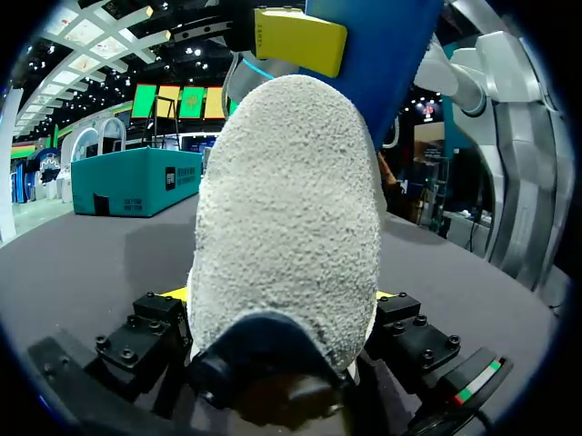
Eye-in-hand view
<question>Point (184, 125) and point (145, 187): which one is nearer to the camera?</question>
<answer>Point (145, 187)</answer>
<question>Point (442, 184) and point (130, 132): which one is nearer to the camera?</question>
<answer>Point (442, 184)</answer>
<question>Point (190, 123) and point (174, 153): which one is nearer to the camera?</question>
<answer>Point (174, 153)</answer>
<question>At what distance from the camera does point (126, 192) appear? Answer in m.</question>
<answer>Approximately 0.30 meters</answer>
<question>Find the distance between point (184, 125) and point (126, 192). Answer in m.</question>
<answer>Approximately 5.45 meters</answer>
<question>What's the length of the vector from point (174, 153) to point (442, 184)? Answer in m.</question>
<answer>Approximately 2.50 meters</answer>
